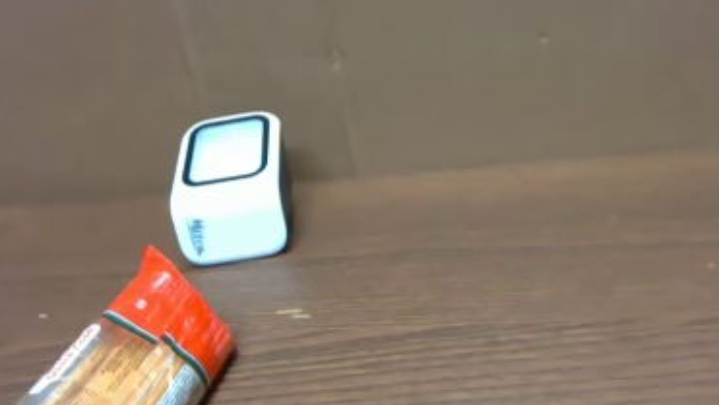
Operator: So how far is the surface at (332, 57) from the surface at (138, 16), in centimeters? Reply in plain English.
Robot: Somewhere around 19.3 cm.
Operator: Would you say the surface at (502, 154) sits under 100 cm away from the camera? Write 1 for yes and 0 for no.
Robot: 1
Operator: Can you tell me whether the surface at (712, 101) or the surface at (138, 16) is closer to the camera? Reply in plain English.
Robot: The surface at (712, 101), by the look of it.
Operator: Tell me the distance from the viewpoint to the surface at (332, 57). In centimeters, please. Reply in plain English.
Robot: It's roughly 60.8 cm from the lens.
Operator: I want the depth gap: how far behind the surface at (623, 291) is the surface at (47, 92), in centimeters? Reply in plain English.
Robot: by 29.3 cm
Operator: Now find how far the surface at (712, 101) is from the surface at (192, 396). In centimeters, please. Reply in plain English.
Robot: Just about 49.7 cm.
